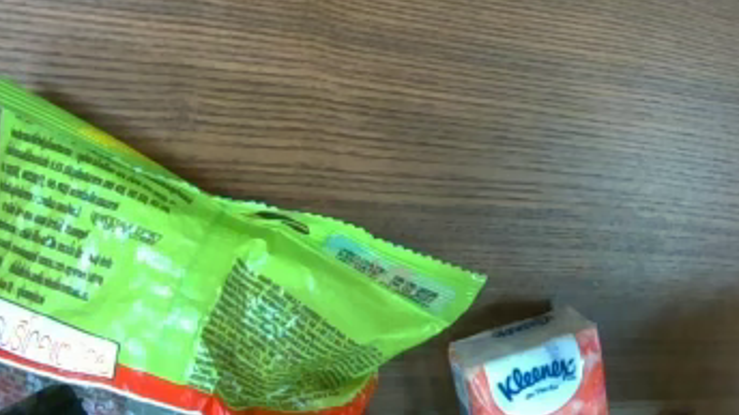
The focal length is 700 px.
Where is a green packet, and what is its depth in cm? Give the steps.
Pixel: (226, 306)
Edge pixels: (144, 398), (227, 198)
Apparent size = sqrt((227 - 144)**2 + (398 - 198)**2) = 217 px
Real size ~ 5.7 cm
Distance from the camera = focal length * real size / apparent size = 700 * 5.7 / 217 = 18.4 cm
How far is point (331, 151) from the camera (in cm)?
23.8
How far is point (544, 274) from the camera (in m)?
0.275
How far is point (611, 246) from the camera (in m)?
0.286
